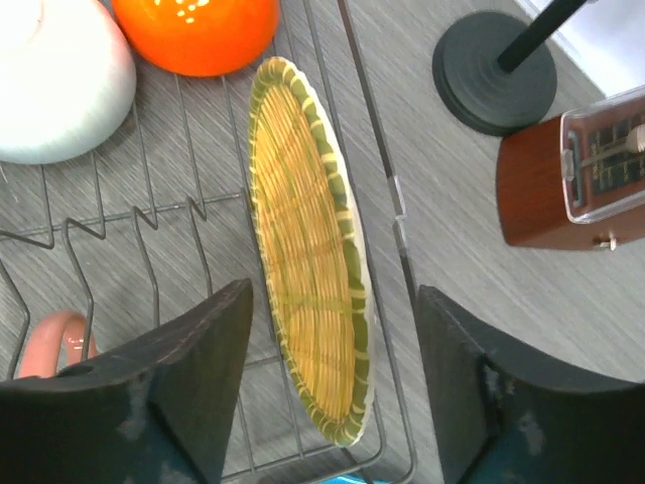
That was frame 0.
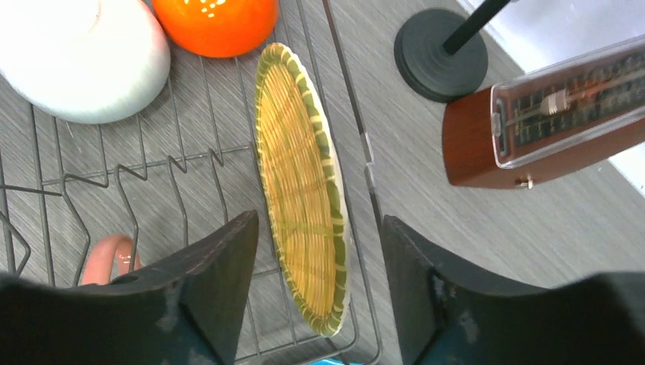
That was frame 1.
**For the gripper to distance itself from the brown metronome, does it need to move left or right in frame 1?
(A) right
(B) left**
B

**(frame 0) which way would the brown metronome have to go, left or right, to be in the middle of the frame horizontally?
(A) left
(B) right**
A

